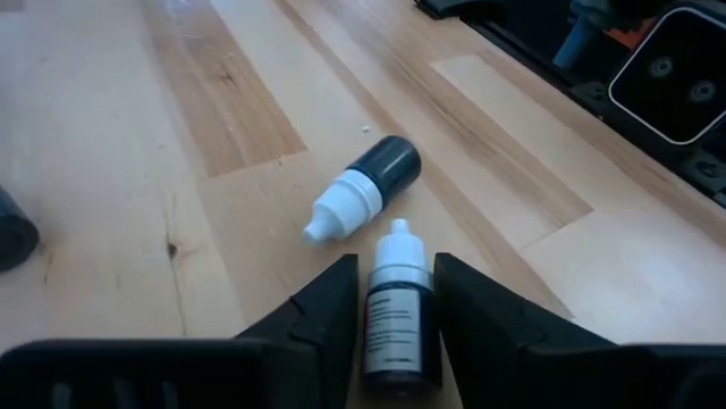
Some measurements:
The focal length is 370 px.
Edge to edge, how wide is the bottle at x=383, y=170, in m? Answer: Probably around 0.016 m.
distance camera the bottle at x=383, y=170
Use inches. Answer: The camera is 4.7 in from the bottle at x=383, y=170.
